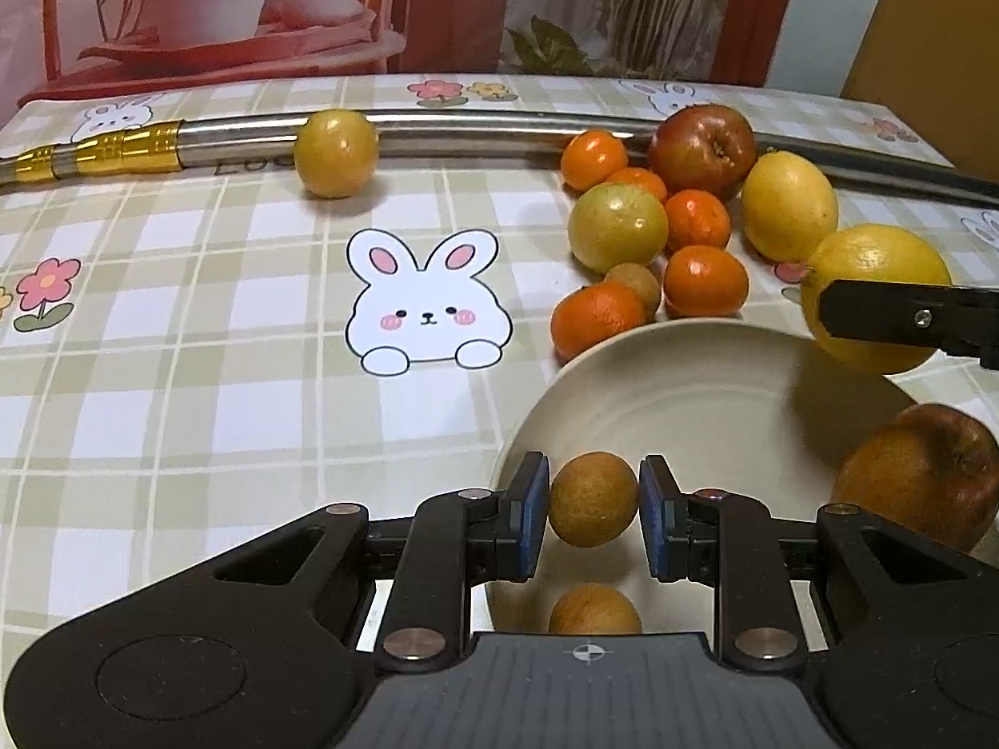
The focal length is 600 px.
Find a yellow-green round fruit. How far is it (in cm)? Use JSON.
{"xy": [618, 227], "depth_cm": 26.7}
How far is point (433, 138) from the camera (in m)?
0.323
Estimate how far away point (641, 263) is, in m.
0.275
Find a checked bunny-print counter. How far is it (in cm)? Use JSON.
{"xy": [202, 345], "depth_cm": 20.8}
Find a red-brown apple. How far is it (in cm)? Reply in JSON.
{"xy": [922, 473], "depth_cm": 16.3}
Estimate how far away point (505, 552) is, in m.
0.101
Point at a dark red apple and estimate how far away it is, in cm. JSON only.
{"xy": [704, 151], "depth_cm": 31.0}
